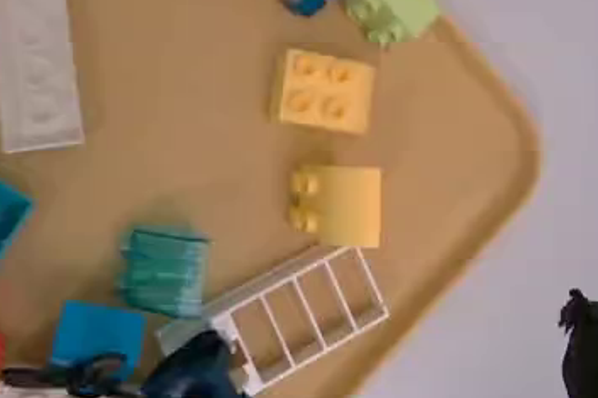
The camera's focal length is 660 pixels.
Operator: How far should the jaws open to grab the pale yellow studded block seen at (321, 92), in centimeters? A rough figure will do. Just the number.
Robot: 3
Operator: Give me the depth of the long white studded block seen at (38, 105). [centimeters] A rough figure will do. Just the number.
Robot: 27
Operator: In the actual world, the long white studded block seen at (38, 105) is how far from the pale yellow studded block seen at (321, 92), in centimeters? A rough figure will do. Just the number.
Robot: 12
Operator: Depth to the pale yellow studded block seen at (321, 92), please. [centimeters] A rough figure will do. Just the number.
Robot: 29
